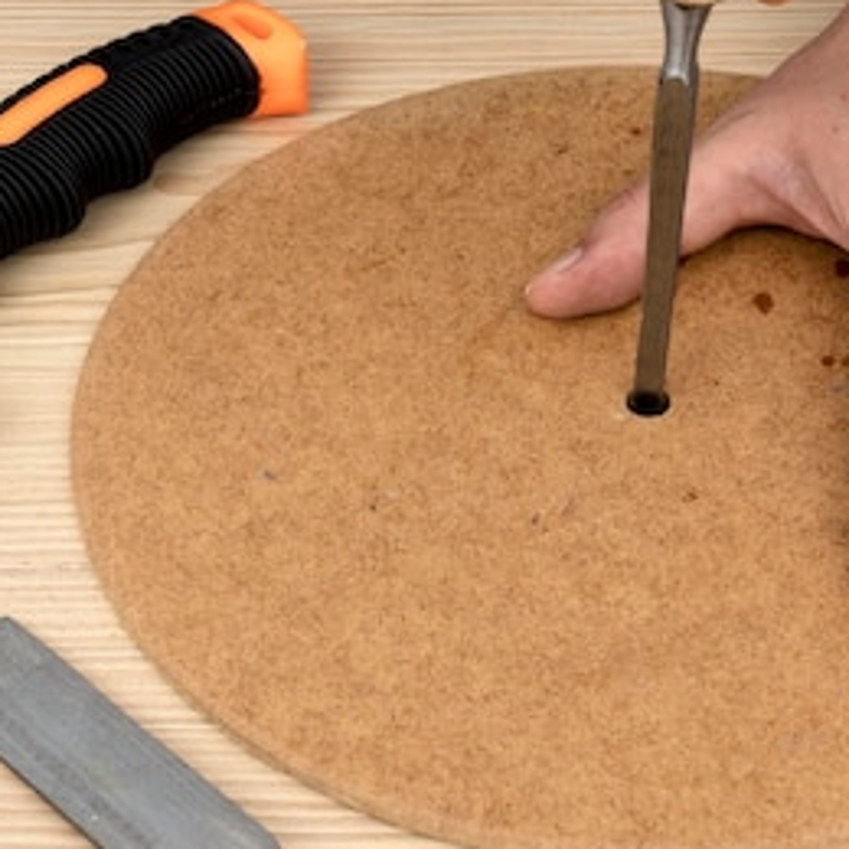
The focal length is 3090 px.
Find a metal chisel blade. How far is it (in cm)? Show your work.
Pixel: (667, 200)
Opposite edges: (644, 413), (687, 4)
Apparent size = √((687 − 644)² + (413 − 4)²) = 411 px
Physical size ≈ 9.7 cm
Depth = focal length × physical size ÷ apparent size = 3090 × 9.7 ÷ 411 = 72.9 cm
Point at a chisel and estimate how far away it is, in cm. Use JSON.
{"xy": [687, 1], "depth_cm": 68.9}
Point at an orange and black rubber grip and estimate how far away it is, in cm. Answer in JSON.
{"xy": [70, 151], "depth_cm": 80.3}
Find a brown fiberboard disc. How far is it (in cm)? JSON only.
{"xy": [533, 511], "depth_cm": 73.7}
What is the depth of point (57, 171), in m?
0.799
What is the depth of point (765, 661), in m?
0.704
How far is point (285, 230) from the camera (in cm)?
82.0
